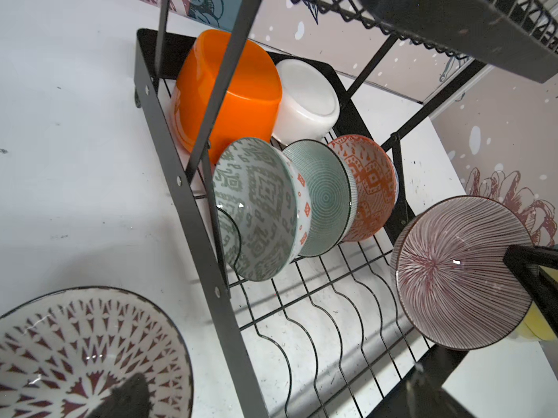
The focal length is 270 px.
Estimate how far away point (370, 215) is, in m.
0.301
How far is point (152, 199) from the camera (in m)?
0.273
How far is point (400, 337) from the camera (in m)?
0.335
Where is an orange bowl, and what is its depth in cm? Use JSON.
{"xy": [245, 118], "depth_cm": 25.8}
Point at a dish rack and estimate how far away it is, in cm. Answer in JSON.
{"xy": [317, 327], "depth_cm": 29.7}
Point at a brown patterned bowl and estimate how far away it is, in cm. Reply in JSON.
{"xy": [466, 302], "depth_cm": 24.2}
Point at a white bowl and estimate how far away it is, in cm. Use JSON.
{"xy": [309, 106], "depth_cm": 32.7}
